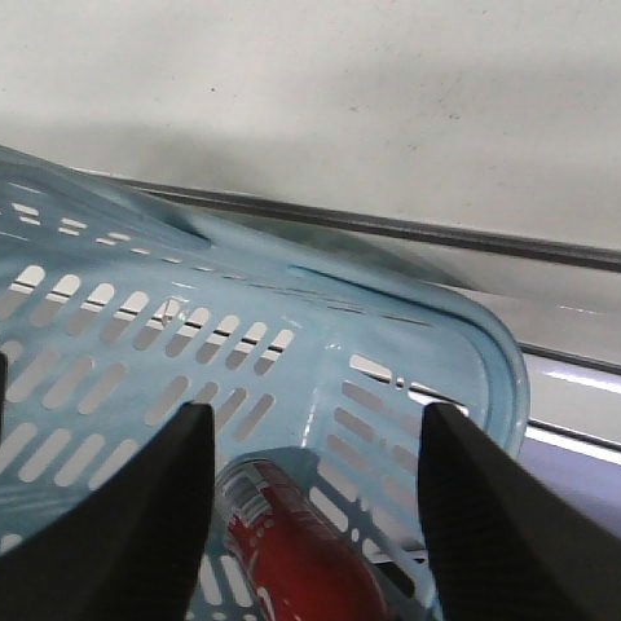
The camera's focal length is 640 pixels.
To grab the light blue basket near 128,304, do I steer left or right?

left

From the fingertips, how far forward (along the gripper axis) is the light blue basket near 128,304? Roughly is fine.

8 in

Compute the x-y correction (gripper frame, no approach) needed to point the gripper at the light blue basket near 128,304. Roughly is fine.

left 4 in and down 2 in

